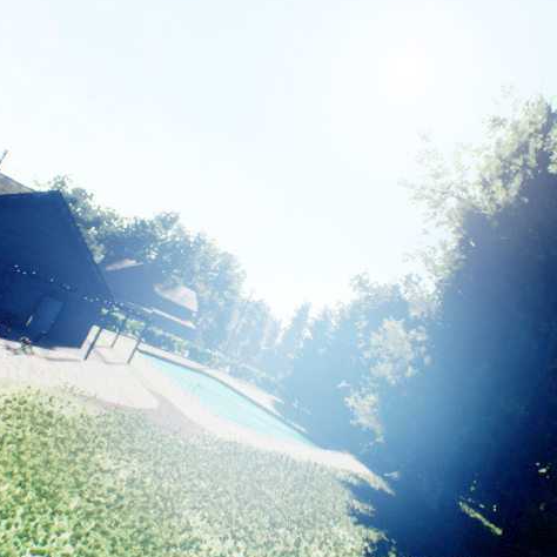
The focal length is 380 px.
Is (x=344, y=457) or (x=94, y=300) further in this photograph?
(x=344, y=457)

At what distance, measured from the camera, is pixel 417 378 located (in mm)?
16631

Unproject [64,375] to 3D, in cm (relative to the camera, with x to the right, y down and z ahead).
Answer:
(-882, 405, 1587)

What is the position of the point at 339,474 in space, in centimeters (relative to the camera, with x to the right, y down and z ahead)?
(309, 989, 1866)

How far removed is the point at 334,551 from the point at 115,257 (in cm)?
7877

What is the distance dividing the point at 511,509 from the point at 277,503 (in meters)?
11.5

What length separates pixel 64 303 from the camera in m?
22.6

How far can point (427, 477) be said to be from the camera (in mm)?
18254

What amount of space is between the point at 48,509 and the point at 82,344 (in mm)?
18321

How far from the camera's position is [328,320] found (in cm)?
4474

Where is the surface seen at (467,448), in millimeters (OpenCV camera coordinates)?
(8306, 7487, 16048)

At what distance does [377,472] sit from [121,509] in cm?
2040

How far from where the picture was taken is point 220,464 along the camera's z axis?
12596mm

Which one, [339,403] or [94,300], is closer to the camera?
[94,300]

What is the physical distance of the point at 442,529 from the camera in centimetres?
1616

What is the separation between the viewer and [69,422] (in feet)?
36.5

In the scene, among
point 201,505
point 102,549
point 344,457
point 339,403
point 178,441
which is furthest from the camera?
point 339,403

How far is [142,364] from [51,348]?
26.0 feet

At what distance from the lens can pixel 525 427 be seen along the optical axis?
1743 centimetres

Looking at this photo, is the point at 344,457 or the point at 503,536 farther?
the point at 344,457

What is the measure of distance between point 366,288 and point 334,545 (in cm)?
4926

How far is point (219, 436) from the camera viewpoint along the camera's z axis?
16477 mm

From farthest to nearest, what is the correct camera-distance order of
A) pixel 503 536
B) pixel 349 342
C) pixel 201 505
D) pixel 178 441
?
pixel 349 342
pixel 503 536
pixel 178 441
pixel 201 505
